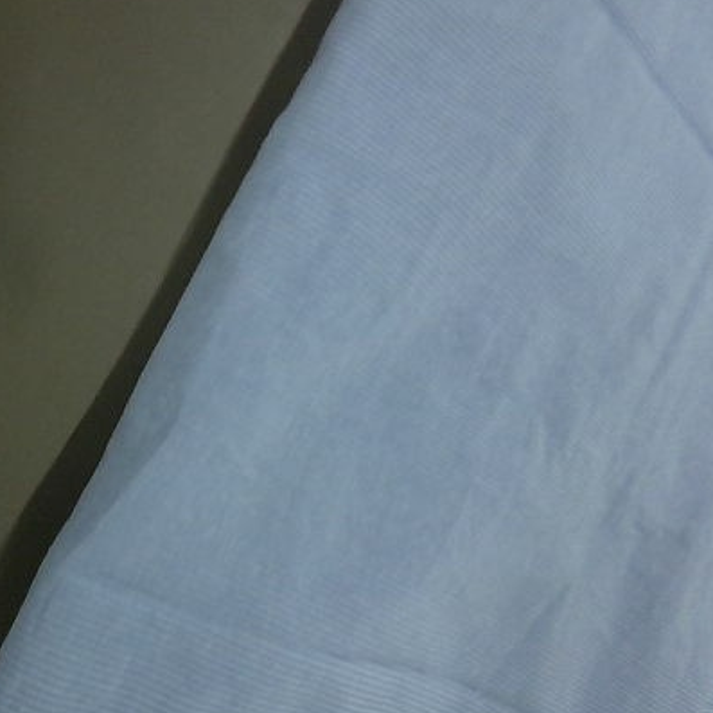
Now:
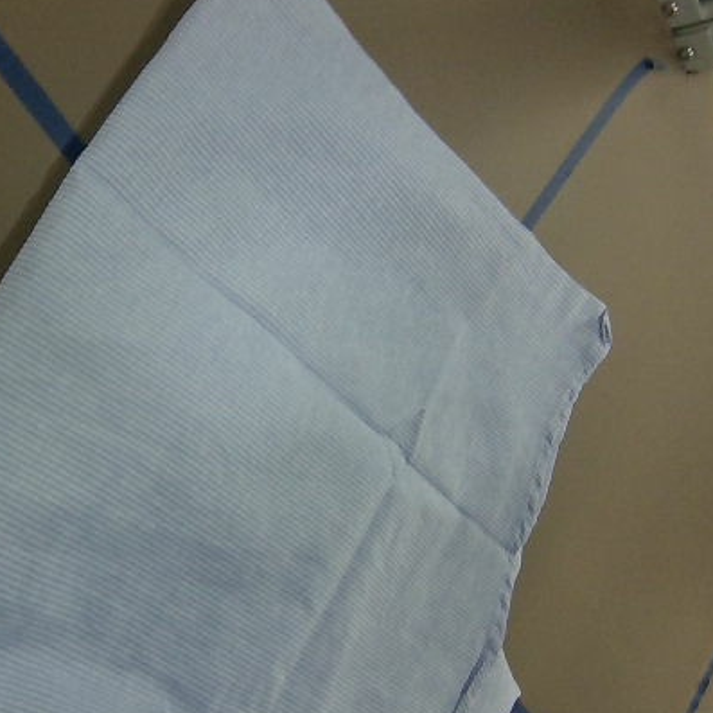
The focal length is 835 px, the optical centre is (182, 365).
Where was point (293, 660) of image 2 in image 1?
[640, 392]
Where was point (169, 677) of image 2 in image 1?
[529, 409]
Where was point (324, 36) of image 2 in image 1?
out of view
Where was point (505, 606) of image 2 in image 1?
out of view
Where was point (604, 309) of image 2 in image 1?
out of view
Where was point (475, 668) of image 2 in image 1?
out of view
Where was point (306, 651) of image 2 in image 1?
[651, 383]
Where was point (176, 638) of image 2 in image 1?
[535, 368]
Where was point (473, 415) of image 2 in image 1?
out of view
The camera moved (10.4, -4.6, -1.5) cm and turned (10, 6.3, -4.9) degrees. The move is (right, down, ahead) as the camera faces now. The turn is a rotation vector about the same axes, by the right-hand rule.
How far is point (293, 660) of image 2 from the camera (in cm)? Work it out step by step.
Match in image 1: (640, 392)
Lens distortion: small
Without the rotation = (640, 392) rotated by (-10, -6.3, 4.9) degrees = (526, 569)
Shift in x = 526 - 293 = 233 px
Pixels from centre = 526 - 182 = 344 px
Depth = (focal length × move right - pixels from centre × move ahead) / shift = (835 × 10.4 - 344 × (-1.5)) / 233 = (8684 - (-516)) / 233 = 9200 / 233 = 39.5 cm
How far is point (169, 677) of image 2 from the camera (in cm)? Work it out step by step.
Match in image 1: (529, 409)
Lens distortion: small
Without the rotation = (529, 409) rotated by (-10, -6.3, 4.9) degrees = (422, 579)
Shift in x = 422 - 169 = 253 px
Pixels from centre = 422 - 182 = 240 px
Depth = (focal length × move right - pixels from centre × move ahead) / shift = (835 × 10.4 - 240 × (-1.5)) / 253 = (8684 - (-360)) / 253 = 9044 / 253 = 35.7 cm
